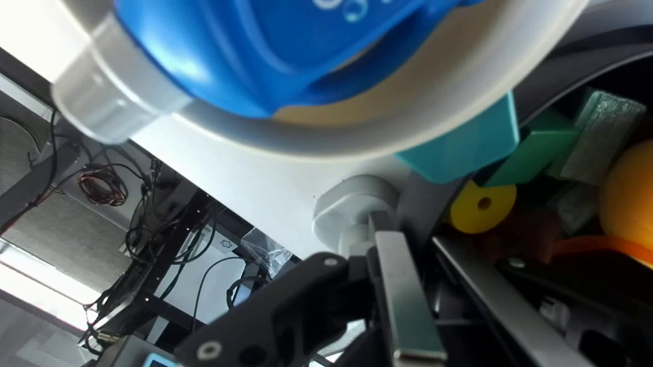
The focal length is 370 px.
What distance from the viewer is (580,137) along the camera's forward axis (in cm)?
15.9

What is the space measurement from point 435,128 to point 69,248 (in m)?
2.776

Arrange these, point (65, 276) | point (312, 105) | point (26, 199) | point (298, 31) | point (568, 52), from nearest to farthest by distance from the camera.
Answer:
1. point (298, 31)
2. point (312, 105)
3. point (568, 52)
4. point (26, 199)
5. point (65, 276)

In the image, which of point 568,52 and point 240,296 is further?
point 240,296

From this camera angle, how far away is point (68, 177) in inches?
64.05

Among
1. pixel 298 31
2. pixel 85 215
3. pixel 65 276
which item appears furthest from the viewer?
pixel 65 276

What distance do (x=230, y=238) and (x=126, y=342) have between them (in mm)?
653

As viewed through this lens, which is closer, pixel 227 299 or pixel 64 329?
pixel 227 299

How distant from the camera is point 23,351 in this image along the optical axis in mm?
2669

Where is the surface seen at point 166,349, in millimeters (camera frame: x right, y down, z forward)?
(-573, 581, 1323)

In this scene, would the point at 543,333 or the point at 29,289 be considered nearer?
the point at 543,333

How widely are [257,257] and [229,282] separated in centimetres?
18.0

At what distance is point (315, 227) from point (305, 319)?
4.60 inches

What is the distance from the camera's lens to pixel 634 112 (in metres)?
0.155

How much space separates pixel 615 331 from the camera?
0.326ft

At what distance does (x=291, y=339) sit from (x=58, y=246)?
109.90 inches

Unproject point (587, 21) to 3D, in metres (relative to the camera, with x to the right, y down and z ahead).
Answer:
(0.105, -0.067, 0.152)

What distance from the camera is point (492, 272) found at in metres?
0.113

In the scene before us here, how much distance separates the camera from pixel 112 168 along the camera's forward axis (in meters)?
1.668

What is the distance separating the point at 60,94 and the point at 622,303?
0.491 ft

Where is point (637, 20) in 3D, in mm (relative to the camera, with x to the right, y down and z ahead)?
(122, -66, 148)

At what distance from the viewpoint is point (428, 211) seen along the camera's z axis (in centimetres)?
14.1

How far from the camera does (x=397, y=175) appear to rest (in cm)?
21.5
